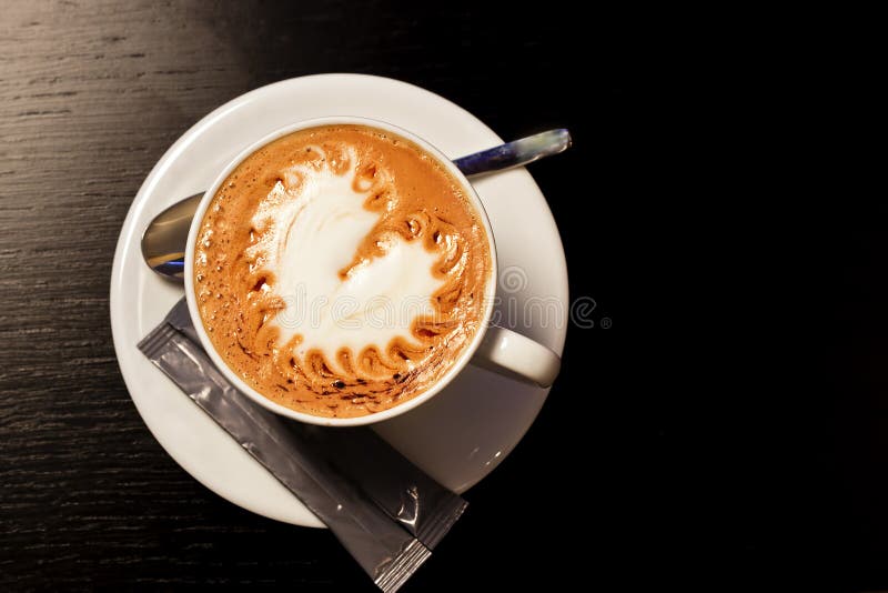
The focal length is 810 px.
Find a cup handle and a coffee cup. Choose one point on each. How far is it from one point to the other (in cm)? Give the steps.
Cup handle: at (517, 357), depth ≈ 23.6 cm
Coffee cup: at (381, 267), depth ≈ 25.0 cm
Difference in the image plane ≈ 4.9 cm
Depth difference = 25.0 - 23.6 = 1.4 cm
Straight-line distance = √(difference in the image plane² + depth difference²) = √(4.9² + 1.4²) = 5.1 cm
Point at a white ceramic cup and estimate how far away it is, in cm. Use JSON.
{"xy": [482, 343], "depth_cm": 23.9}
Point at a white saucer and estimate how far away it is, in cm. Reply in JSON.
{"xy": [421, 431], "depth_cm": 28.1}
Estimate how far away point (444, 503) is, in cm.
27.5
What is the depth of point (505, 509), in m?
0.32
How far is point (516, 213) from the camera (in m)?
0.28
